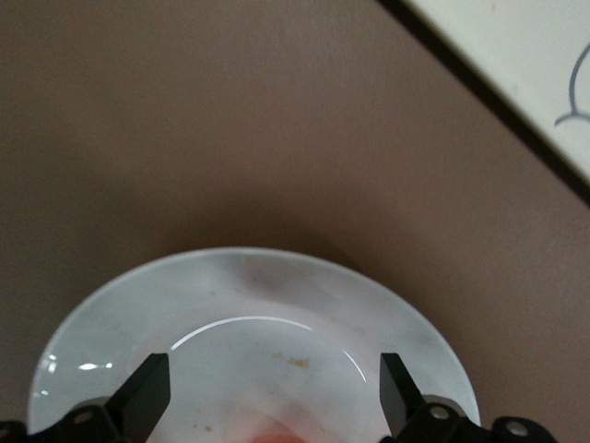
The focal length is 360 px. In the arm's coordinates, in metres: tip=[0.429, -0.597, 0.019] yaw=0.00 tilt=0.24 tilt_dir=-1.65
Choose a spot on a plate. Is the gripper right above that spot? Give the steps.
Plate: pixel (248, 294)
Where the gripper would land: (279, 329)
Gap right in the picture ≈ -0.014 m
Gap up in the picture ≈ 0.024 m
Picture right, in the arm's axes = (cos(yaw), sin(yaw)) = (cos(0.00), sin(0.00)) = (1.000, 0.000)
Picture up, in the arm's axes = (-sin(yaw), cos(yaw)) = (0.000, 1.000)
Move = gap right · picture right + gap up · picture up = -0.014 · (1.000, 0.000) + 0.024 · (0.000, 1.000) = (-0.014, 0.024) m
New position = tip + move = (0.429, -0.597) + (-0.014, 0.024) = (0.415, -0.573) m
Length of the move = √((-0.014)² + 0.024²) = 0.028 m
Lined up (within 0.02 m)? 0.028 ≥ 0.02, so no
